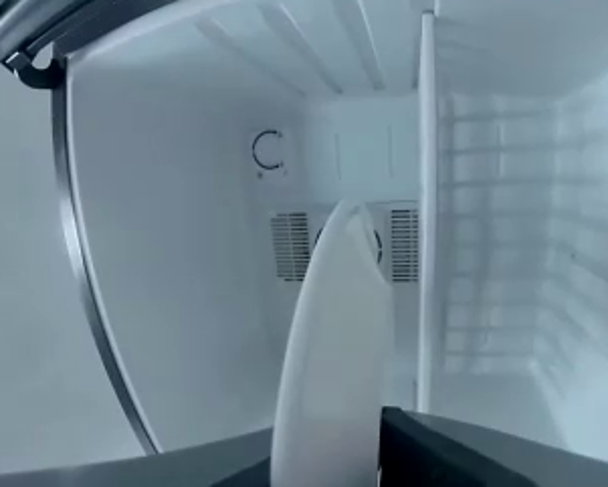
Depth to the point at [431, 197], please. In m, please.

0.162 m

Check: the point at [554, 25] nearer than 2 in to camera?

No

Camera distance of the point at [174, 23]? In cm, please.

15.3 cm

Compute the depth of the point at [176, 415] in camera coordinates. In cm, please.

26.5 cm

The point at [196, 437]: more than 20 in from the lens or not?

No

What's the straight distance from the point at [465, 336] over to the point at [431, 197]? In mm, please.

254 mm

